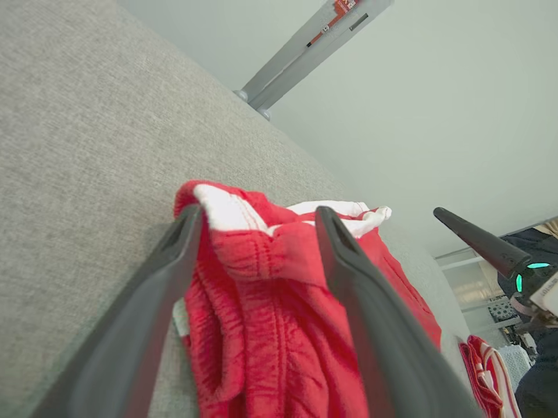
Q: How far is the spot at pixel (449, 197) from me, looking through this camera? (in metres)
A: Around 0.907m.
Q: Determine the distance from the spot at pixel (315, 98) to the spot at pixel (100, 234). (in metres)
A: Around 0.586m.
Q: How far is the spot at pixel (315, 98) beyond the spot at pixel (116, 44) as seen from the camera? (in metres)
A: Around 0.439m.
